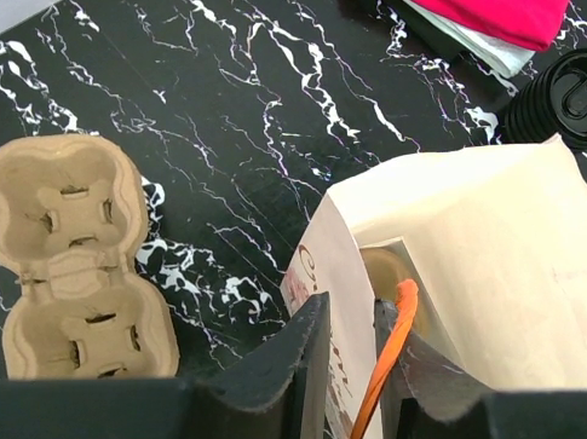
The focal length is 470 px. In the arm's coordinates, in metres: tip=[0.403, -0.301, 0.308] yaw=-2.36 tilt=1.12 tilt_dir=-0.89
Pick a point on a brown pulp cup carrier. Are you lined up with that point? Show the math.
Brown pulp cup carrier: pixel (62, 211)
Where the gripper would land, going straight down: (291, 346)
Offset right in the picture ≈ -0.193 m
Offset up in the picture ≈ 0.103 m
Picture right, in the arm's axes = (cos(yaw), sin(yaw)) = (cos(-2.36), sin(-2.36)) = (-0.710, -0.704)
Picture up, in the arm's axes = (-sin(yaw), cos(yaw)) = (0.704, -0.710)
Move = offset right * picture right + offset up * picture up = -0.193 * (-0.710, -0.704) + 0.103 * (0.704, -0.710) = (0.210, 0.063) m
Goal = tip + move = (0.403, -0.301) + (0.210, 0.063) = (0.613, -0.238) m
Length of the move = sqrt(0.210^2 + 0.063^2) = 0.219 m
Lined up (within 0.02 m)? 0.219 >= 0.02, so no
